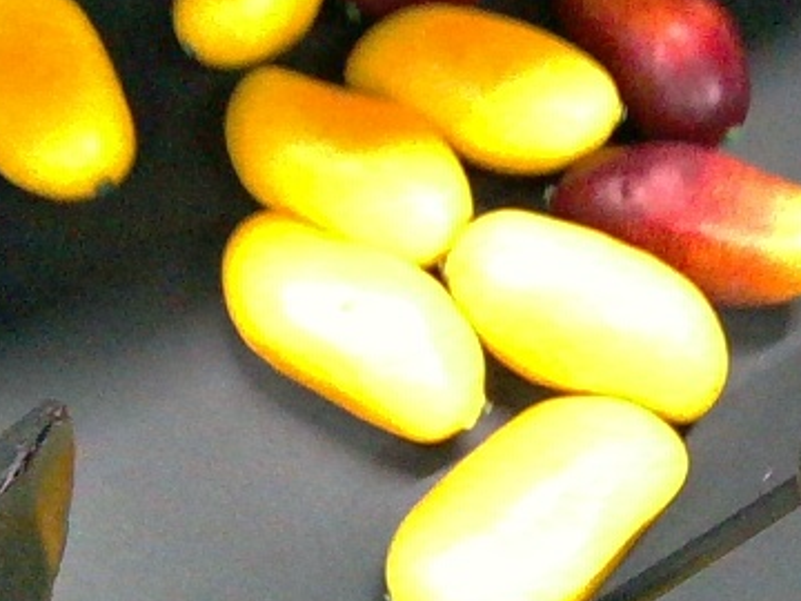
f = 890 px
- If a strip of tape covers one side edge of the picture far enough to hide the small yellow fruit @ (x=528, y=524) but not the oblong orange-yellow fruit @ (x=43, y=96), which edge is it on: right or left?
- Right
- Sorting by position in the frame with the lowest in the image listed first, which of the oblong orange-yellow fruit @ (x=43, y=96) or the small yellow fruit @ (x=528, y=524) comes first?
- The small yellow fruit
